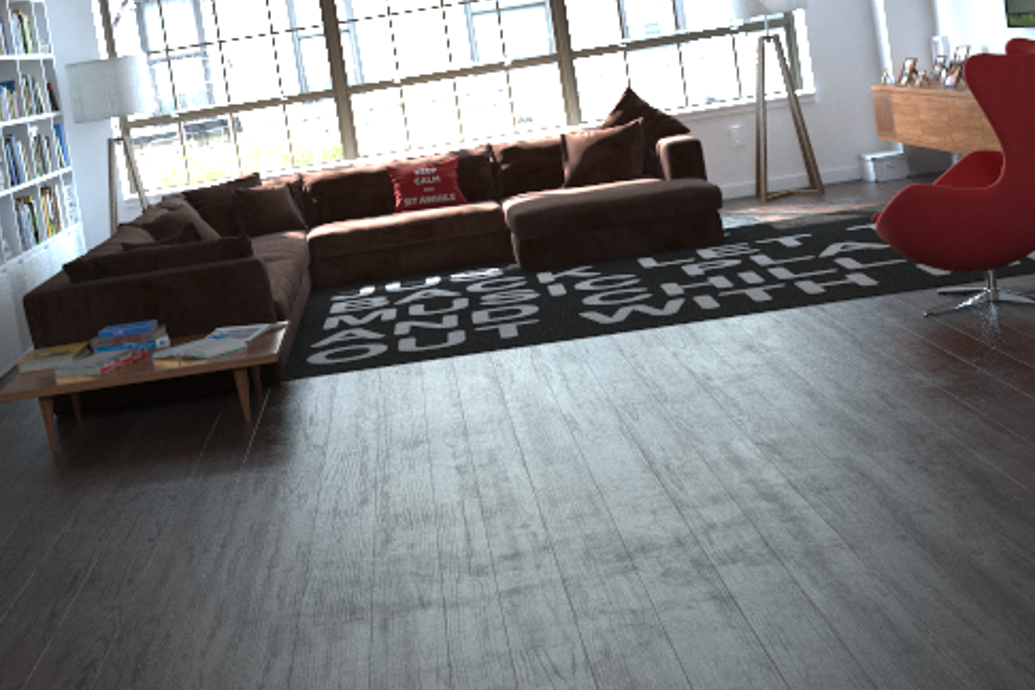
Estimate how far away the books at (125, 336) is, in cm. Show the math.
Endpoints: (90, 339), (168, 334)
Actual size ≈ 32.9 cm
Apparent size = √((168 - 90)² + (339 - 334)²) = 78 px
Focal length ≈ 1890 px
Distance from the camera = focal length · actual size / apparent size = 1890 · 32.9 / 78 = 797.2 cm
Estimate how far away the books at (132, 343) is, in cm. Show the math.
Endpoints: (90, 346), (169, 337)
Actual size ≈ 33.6 cm
Apparent size = √((169 - 90)² + (346 - 337)²) = 80 px
Distance from the camera = focal length · actual size / apparent size = 1890 · 33.6 / 80 = 793.8 cm
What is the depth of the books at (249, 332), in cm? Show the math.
Endpoints: (209, 334), (288, 326)
Actual size ≈ 33.3 cm
Apparent size = √((288 - 209)² + (334 - 326)²) = 79 px
Distance from the camera = focal length · actual size / apparent size = 1890 · 33.3 / 79 = 796.7 cm
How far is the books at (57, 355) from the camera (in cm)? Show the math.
Endpoints: (18, 362), (89, 350)
Actual size ≈ 30.2 cm
Apparent size = √((89 - 18)² + (362 - 350)²) = 72 px
Distance from the camera = focal length · actual size / apparent size = 1890 · 30.2 / 72 = 792.8 cm
